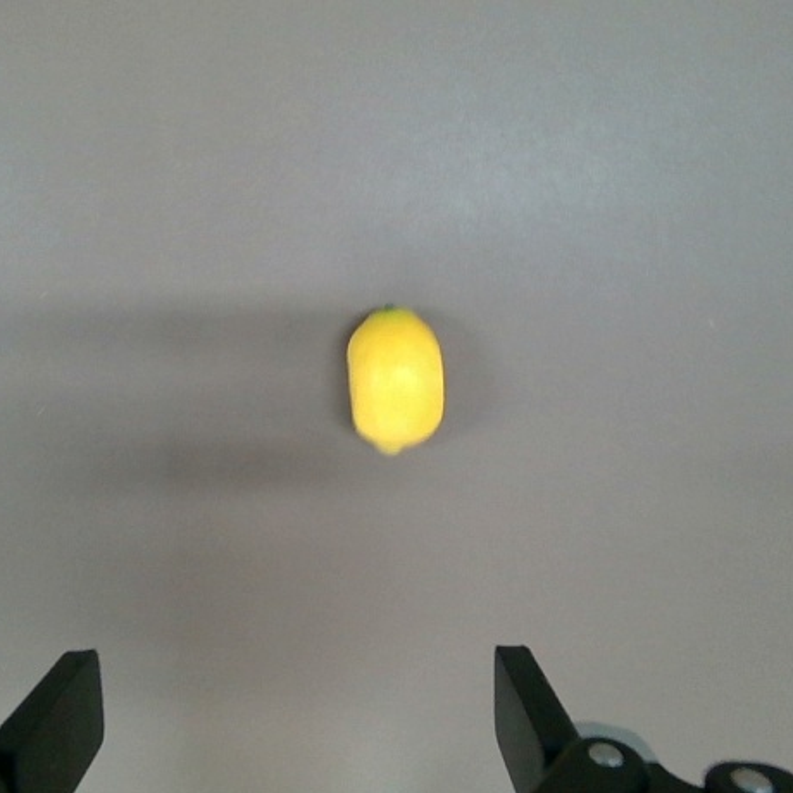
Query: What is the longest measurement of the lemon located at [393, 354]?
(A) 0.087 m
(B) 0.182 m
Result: A
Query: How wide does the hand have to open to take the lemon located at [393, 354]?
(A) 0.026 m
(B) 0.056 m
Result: B
